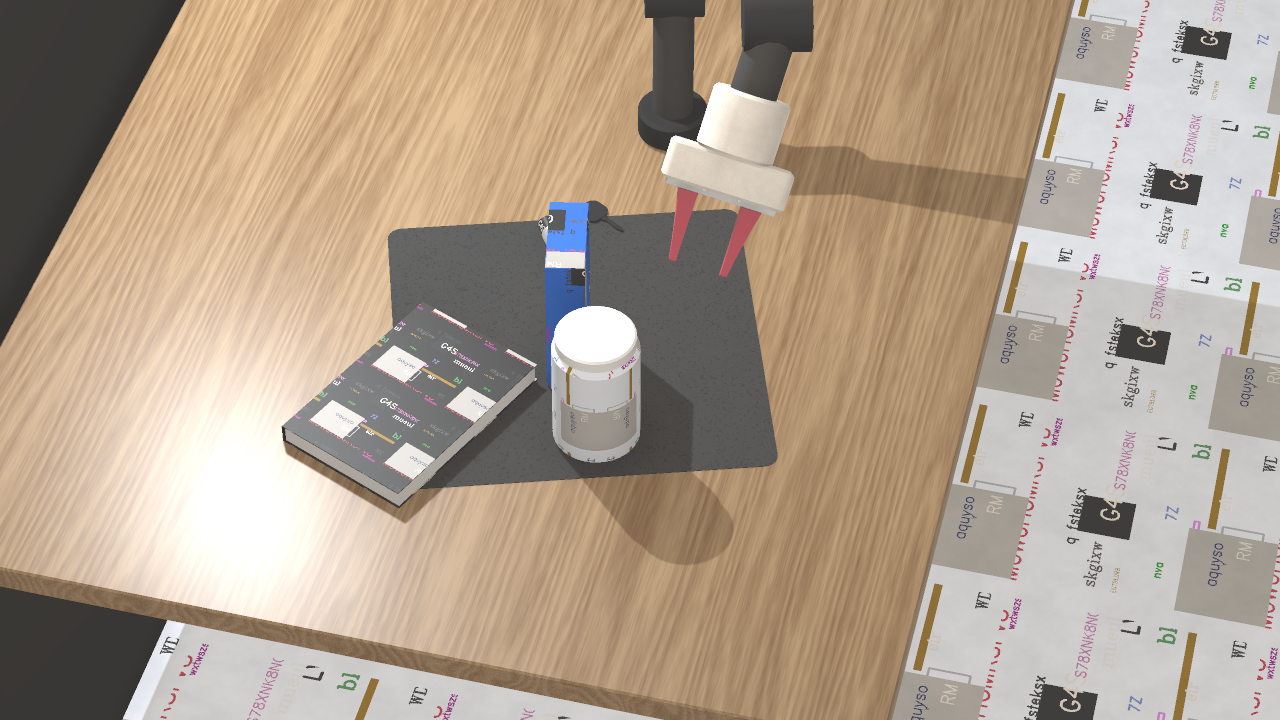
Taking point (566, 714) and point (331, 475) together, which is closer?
point (331, 475)

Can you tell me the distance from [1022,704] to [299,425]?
1205mm

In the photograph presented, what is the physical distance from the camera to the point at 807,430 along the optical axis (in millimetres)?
3421

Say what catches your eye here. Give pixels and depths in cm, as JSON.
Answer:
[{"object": "key", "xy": [600, 214], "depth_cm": 363.4}, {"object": "book", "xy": [409, 404], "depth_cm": 341.4}]

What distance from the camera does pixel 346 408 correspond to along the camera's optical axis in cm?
341.0

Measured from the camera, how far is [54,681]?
3911 millimetres

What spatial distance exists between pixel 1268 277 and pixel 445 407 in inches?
67.19

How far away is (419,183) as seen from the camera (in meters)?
3.672

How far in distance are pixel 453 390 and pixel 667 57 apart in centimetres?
45.9

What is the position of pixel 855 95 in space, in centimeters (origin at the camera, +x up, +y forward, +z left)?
(29.1, 377.4, -23.7)

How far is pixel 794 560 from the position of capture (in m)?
3.302

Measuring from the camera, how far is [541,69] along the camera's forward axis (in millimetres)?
3802

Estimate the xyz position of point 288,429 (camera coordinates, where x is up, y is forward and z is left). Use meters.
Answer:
(-0.069, 3.389, 0.348)

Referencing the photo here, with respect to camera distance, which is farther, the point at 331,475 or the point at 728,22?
the point at 728,22

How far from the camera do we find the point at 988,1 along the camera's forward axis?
3887 millimetres

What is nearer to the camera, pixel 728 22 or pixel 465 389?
pixel 465 389

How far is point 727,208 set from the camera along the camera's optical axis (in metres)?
3.646

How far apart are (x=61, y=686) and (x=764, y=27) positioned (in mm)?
1340
